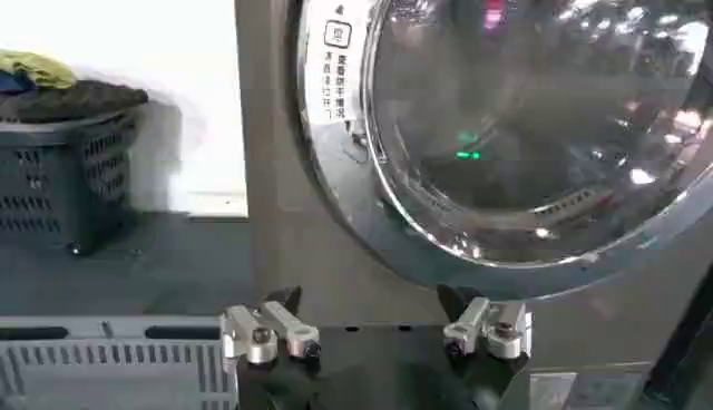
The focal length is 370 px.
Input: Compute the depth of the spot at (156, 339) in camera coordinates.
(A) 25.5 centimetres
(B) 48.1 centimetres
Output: B
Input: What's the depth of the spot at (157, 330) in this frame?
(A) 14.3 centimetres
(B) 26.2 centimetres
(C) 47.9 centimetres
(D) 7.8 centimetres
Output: C
